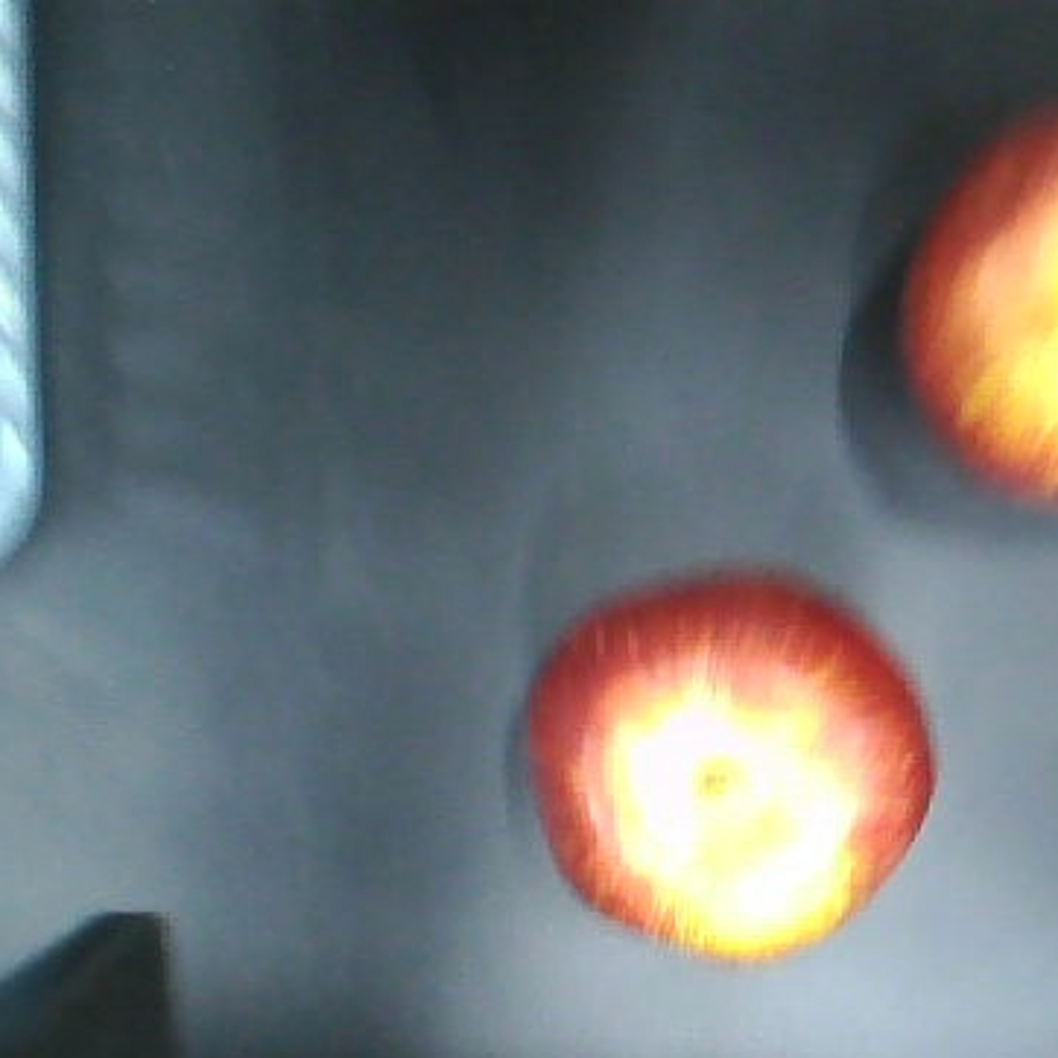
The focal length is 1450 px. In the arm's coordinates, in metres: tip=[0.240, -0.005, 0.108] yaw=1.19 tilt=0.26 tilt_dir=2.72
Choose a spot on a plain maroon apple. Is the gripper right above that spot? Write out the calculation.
Plain maroon apple: pixel (732, 752)
Where the gripper would land: (646, 758)
Error right in the picture: about 0.014 m
Error up in the picture: about 0.001 m
Picture right, in the arm's axes = (cos(yaw), sin(yaw)) = (cos(1.19), sin(1.19)) = (0.372, 0.928)
Picture up, in the arm's axes = (-sin(yaw), cos(yaw)) = (-0.928, 0.372)
Move = error right * picture right + error up * picture up = 0.014 * (0.372, 0.928) + 0.001 * (-0.928, 0.372) = (0.004, 0.013) m
Goal = tip + move = (0.240, -0.005) + (0.004, 0.013) = (0.244, 0.008) m
Distance to move = sqrt(0.004^2 + 0.013^2) = 0.014 m
Lined up (within 0.02 m)? 0.014 < 0.02, so yes
